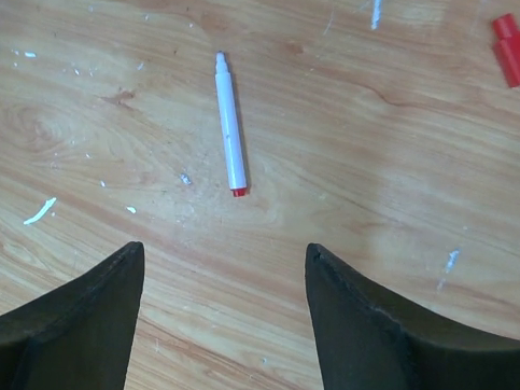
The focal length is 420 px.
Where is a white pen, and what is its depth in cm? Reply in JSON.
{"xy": [224, 83], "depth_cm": 23.9}
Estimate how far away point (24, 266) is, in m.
0.302
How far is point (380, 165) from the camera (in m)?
0.229
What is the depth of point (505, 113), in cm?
20.9
